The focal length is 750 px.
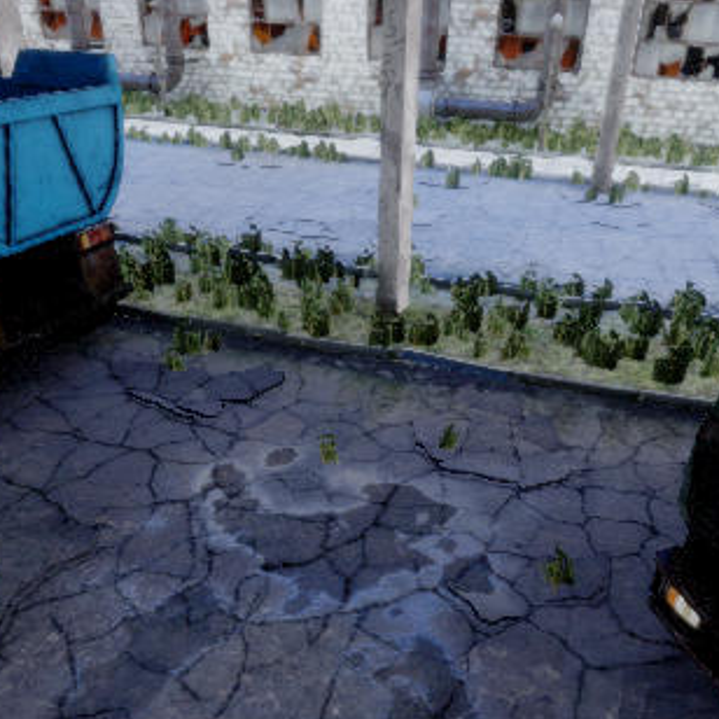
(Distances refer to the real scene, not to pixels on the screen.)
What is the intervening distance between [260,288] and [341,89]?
19.8 meters

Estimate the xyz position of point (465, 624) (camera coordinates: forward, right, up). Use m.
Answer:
(5.35, 0.81, -2.01)

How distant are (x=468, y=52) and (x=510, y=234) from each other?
14111 millimetres

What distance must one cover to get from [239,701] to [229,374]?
16.2 feet

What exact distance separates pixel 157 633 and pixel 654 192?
56.5 ft

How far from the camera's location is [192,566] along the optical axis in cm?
597

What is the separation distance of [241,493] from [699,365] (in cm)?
631

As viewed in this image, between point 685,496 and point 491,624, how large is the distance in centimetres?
201

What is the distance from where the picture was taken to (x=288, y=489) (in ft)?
23.0

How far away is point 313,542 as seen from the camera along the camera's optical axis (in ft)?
20.5

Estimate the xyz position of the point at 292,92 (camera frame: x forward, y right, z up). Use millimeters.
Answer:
(29685, -2348, 9465)

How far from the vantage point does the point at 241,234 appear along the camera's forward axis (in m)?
13.6

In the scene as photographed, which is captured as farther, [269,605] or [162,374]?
[162,374]

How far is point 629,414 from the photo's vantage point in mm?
8432

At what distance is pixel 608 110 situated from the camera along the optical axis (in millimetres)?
17943

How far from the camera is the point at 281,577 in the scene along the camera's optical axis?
584 cm

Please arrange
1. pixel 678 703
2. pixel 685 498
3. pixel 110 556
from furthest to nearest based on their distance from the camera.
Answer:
pixel 110 556, pixel 678 703, pixel 685 498

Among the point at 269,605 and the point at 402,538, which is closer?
the point at 269,605

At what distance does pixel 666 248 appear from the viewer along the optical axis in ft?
47.7

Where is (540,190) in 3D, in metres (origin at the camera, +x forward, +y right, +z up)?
(18.80, 4.42, 3.91)

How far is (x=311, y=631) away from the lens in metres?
5.29

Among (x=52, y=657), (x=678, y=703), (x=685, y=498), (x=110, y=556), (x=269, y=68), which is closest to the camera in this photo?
(x=685, y=498)

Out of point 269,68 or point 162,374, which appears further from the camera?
point 269,68
